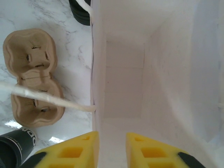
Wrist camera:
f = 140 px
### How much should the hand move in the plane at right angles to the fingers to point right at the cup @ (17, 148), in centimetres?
left by 17.5 centimetres, down by 13.7 centimetres

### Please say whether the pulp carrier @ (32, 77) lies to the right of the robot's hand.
no

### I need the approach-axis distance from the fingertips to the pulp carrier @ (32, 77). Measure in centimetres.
approximately 20.5 centimetres

